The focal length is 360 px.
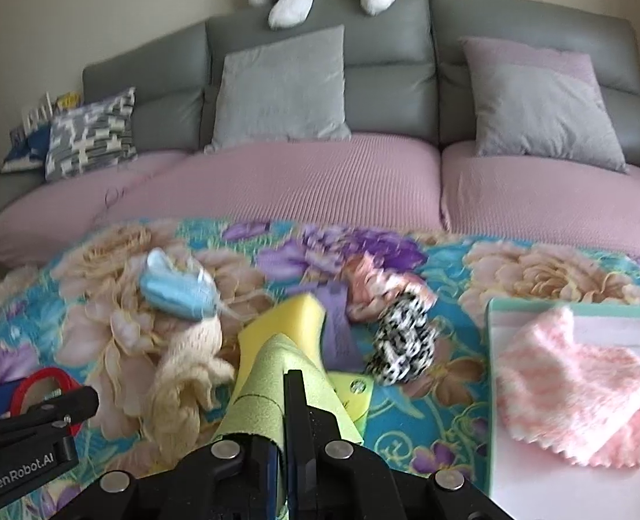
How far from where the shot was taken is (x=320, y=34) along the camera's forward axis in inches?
35.87

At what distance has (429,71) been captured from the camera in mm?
915

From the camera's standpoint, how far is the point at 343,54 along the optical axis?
2.997 ft

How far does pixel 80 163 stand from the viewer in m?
1.03

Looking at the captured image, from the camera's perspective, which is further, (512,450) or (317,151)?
(317,151)

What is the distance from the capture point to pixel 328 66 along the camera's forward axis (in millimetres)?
886

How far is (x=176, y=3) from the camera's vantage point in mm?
1209

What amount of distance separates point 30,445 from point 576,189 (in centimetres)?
76.0

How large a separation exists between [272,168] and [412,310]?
0.54 m

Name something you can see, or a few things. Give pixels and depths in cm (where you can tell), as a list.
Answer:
- green cloth [256,387]
- flowered blanket [50,317]: 36.1 cm

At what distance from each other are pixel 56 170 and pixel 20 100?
4.738ft

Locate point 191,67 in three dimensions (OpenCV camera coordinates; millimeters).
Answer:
(-461, -741, 1147)

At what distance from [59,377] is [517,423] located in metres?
0.29

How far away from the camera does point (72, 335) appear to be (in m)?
0.34

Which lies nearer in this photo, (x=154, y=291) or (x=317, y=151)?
(x=154, y=291)

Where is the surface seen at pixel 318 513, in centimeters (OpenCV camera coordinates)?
(0.1, 5.4, 6.3)

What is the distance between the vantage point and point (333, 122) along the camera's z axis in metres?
0.87

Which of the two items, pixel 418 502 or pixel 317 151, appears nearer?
pixel 418 502
